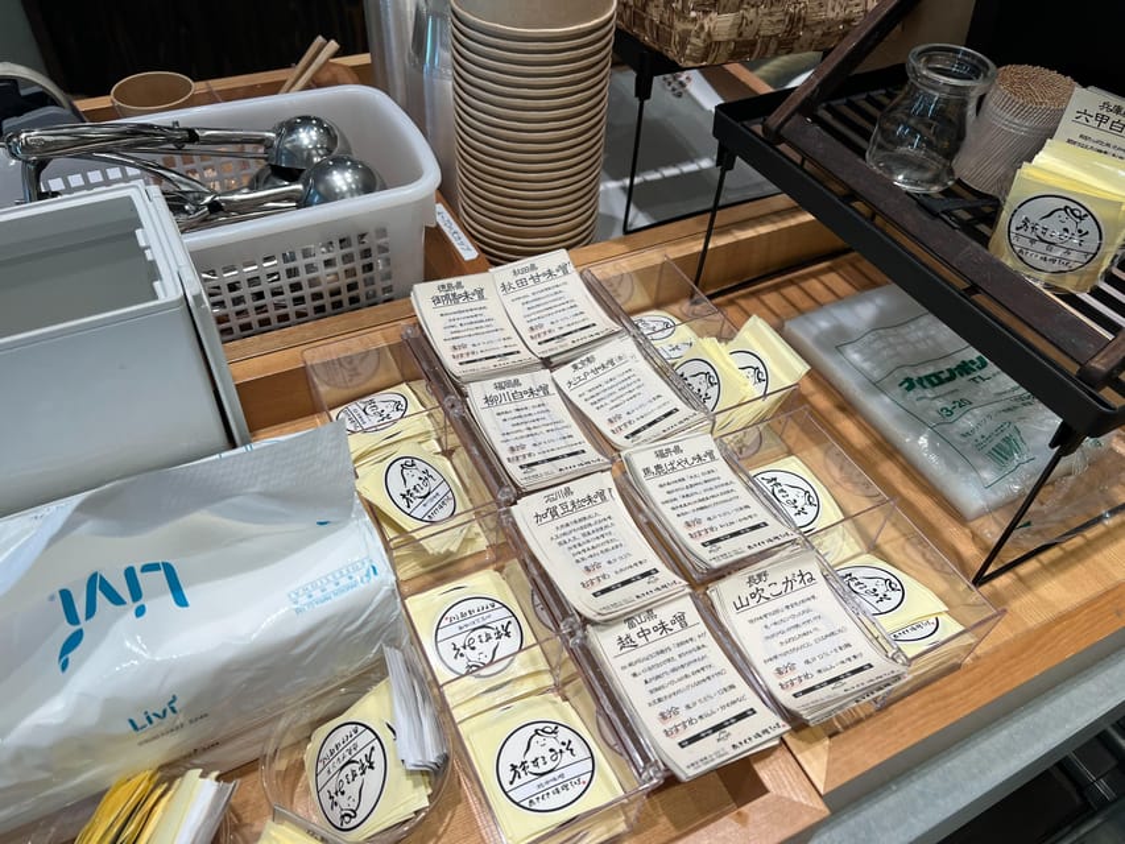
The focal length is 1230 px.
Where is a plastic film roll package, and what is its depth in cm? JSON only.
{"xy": [930, 396], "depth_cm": 91.2}
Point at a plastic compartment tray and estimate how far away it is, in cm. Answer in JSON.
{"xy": [459, 451], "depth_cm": 83.7}
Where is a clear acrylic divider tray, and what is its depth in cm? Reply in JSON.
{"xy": [893, 596], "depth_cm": 79.3}
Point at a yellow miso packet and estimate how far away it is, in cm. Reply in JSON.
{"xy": [479, 641], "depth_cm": 75.8}
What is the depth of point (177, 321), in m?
0.679
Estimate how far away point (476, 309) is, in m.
0.888
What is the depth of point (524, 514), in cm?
76.9
